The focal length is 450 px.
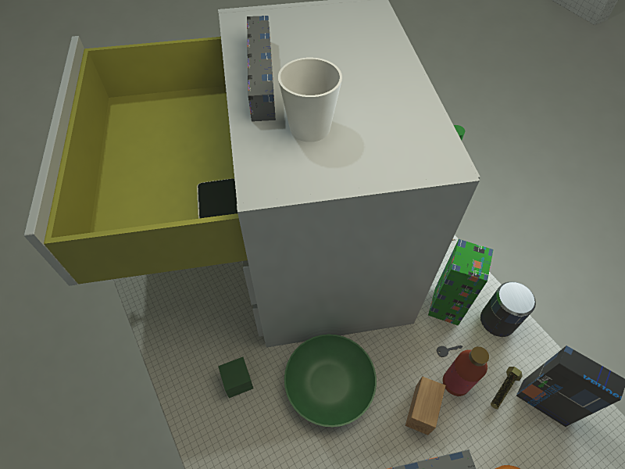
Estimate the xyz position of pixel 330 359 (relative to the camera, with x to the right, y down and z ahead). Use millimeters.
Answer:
(35, 250, 901)

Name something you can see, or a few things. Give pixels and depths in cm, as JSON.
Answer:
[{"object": "block", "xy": [235, 377], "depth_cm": 83.4}, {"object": "cup", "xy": [309, 109], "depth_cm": 56.6}, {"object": "bolt", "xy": [506, 385], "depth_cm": 85.8}]

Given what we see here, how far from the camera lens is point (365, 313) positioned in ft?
2.833

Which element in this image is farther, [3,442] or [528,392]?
[3,442]

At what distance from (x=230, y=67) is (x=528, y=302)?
689 millimetres

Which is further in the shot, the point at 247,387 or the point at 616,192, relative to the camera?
the point at 616,192

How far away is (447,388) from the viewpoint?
0.865m

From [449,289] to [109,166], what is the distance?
25.99 inches

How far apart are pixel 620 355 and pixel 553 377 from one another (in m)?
1.271

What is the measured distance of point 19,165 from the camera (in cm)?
228.3

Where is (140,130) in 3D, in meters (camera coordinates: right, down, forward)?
(-0.324, -0.196, 0.844)

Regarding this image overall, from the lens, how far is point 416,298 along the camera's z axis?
852 millimetres

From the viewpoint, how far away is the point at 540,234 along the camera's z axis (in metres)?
2.051

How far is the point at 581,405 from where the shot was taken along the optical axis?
0.756m

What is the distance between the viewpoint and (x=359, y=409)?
827mm

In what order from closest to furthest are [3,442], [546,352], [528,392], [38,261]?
1. [528,392]
2. [546,352]
3. [3,442]
4. [38,261]

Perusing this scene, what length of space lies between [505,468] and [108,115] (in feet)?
3.116

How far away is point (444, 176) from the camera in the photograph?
0.589m
